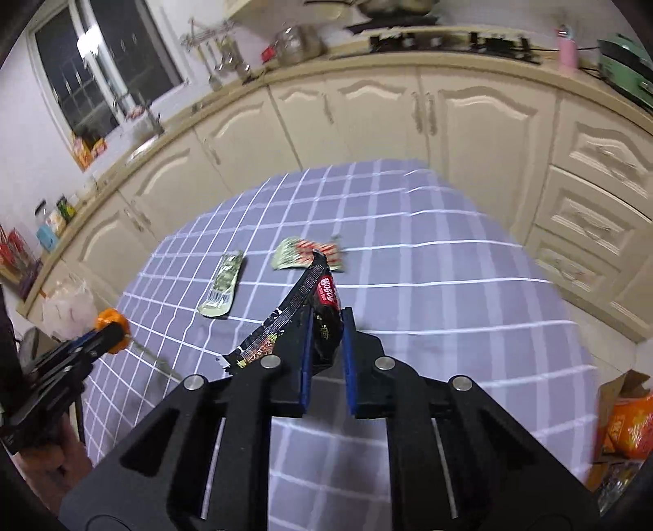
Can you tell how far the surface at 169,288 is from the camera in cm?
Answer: about 27.2 cm
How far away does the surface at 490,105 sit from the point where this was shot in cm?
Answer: about 48.1 cm
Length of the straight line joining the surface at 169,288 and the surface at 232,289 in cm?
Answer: about 11.3 cm
